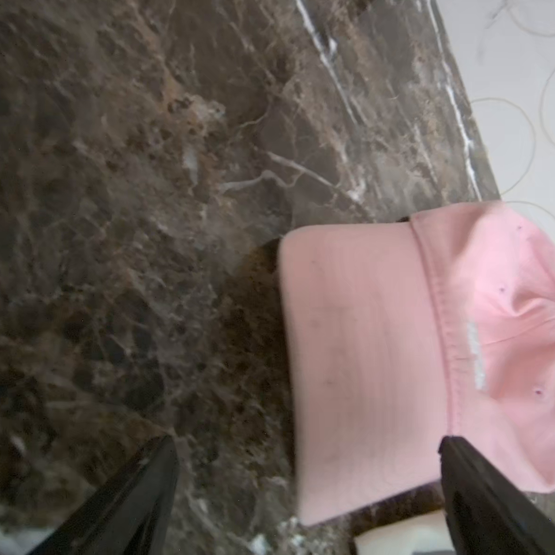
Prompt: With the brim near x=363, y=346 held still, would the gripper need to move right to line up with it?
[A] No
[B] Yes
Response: B

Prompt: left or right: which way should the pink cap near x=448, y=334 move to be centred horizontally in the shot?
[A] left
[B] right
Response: A

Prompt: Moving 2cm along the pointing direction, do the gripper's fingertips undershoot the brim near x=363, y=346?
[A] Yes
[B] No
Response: A

